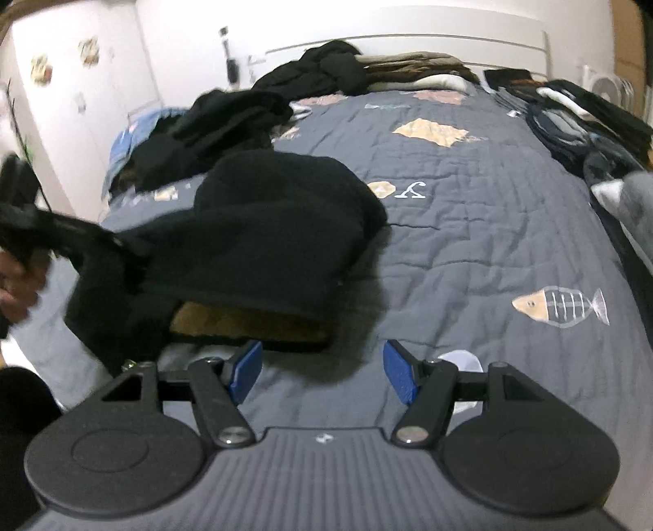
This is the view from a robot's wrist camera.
[request] Tell me how far into the scene the bedspread @ (490,245) sits, measured from the camera. In cm, please. Roughly is fine.
[reply] 38cm
[request] At what distance from the camera does point (433,237) appear? In cm, please. Roughly is fine.
[reply] 42cm
[request] Compare the depth of point (382,442) and the headboard @ (401,43). Which is farther?
[reply] the headboard @ (401,43)
[request] Compute the depth of point (388,244) in camera coordinates. In cm, please. Roughly is fine.
[reply] 42cm
[request] Tell me the distance from the viewpoint to point (556,233). In cm, please. Roughly is fine.
[reply] 37cm
[request] What is the distance between the camera and point (307,30)? In cm, please. Roughly is fine.
[reply] 142cm
[request] Depth to point (421,93), please. In cm, please. Roughly is fine.
[reply] 116cm
[request] How far back from the lens is point (515,52)? In cm, please. Roughly is fine.
[reply] 111cm
